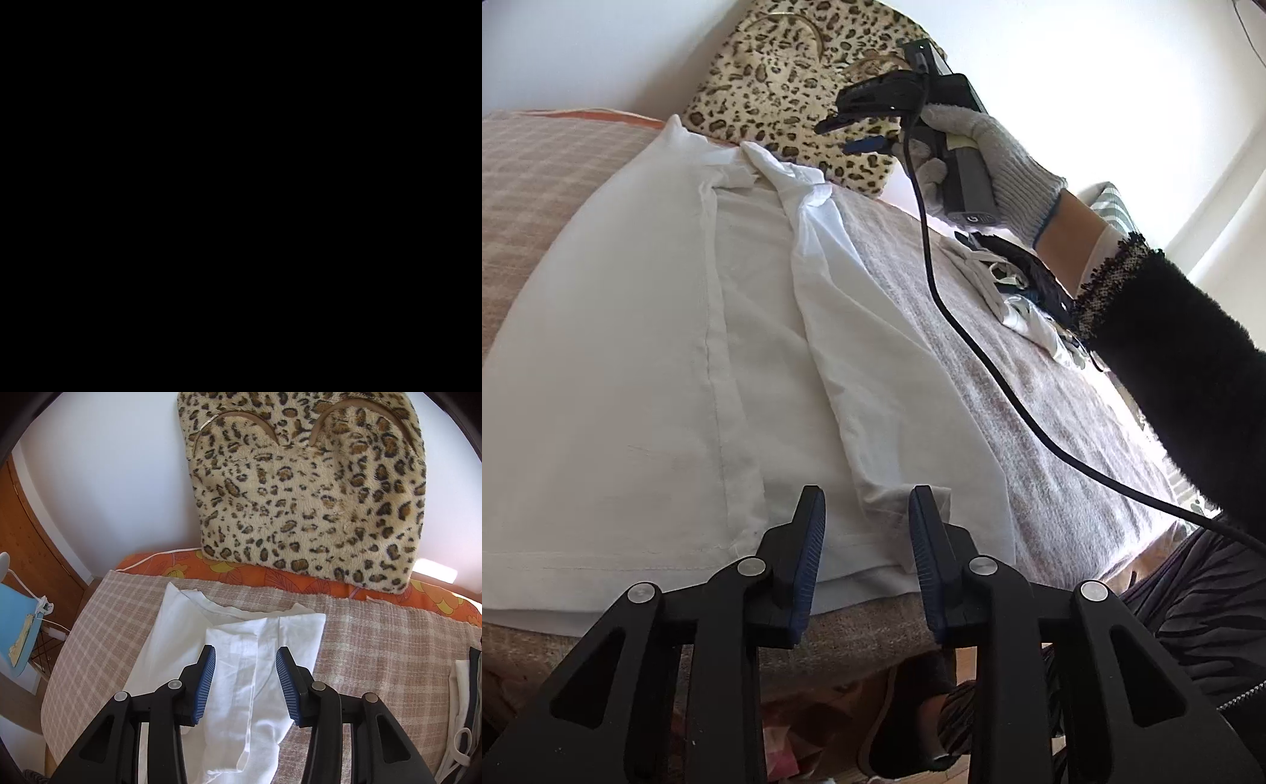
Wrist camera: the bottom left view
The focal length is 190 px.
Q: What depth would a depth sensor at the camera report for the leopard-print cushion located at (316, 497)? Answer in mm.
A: 202 mm
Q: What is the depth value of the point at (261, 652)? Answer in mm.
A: 194 mm
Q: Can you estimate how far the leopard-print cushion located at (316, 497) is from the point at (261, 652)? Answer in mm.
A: 206 mm
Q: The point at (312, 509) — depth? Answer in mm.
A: 213 mm
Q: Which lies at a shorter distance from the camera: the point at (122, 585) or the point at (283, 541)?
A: The point at (283, 541)
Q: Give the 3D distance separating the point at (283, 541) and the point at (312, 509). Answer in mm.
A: 63 mm
